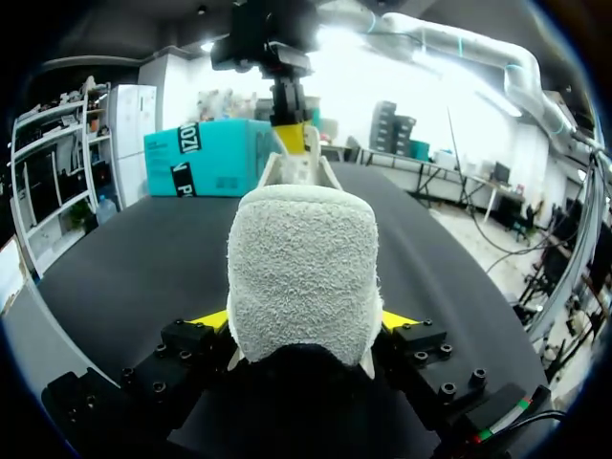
Looking at pixel (163, 313) and pixel (424, 135), what sits nearer the lens is pixel (163, 313).
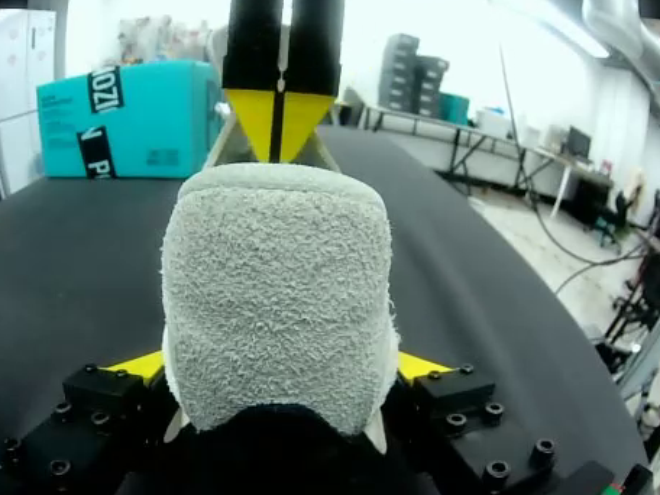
Looking at pixel (530, 130) and pixel (326, 193), what sits nearer the lens is pixel (326, 193).
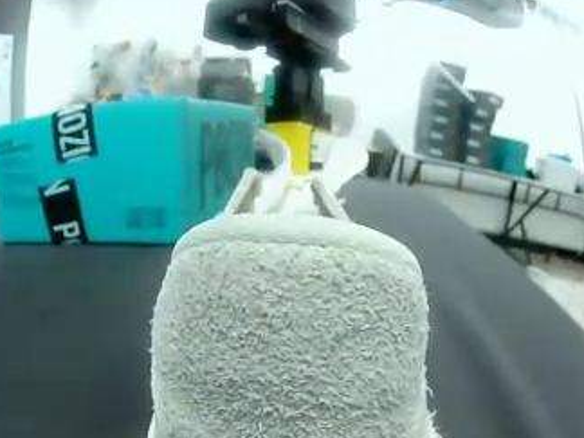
Looking at pixel (498, 181) and pixel (274, 27), what sits nearer the lens is pixel (274, 27).
